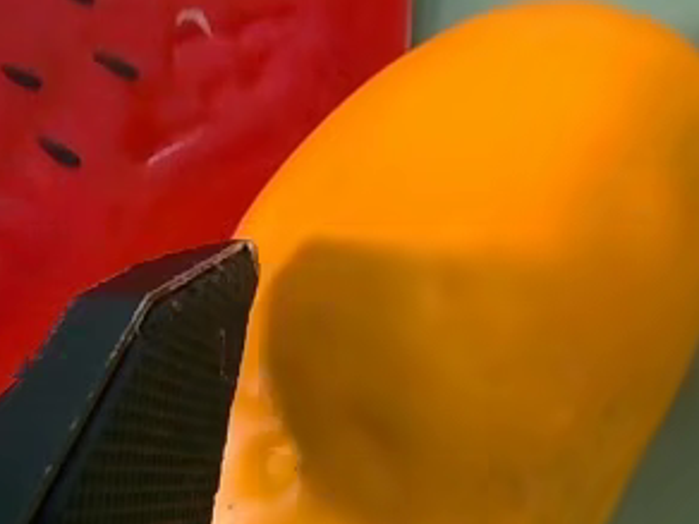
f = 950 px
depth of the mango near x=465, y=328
I'd say 9.9 centimeters.

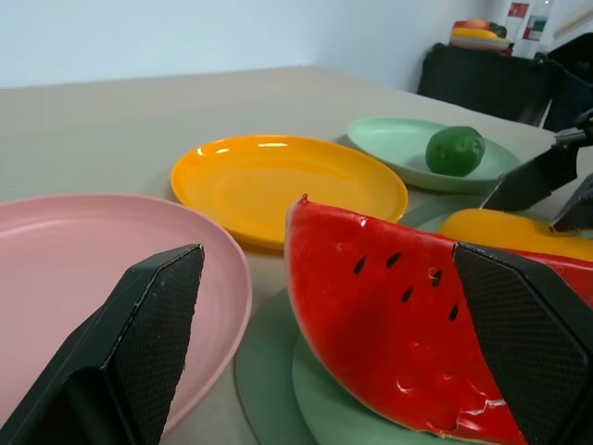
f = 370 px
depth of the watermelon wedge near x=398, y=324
I'd say 13.8 centimeters.

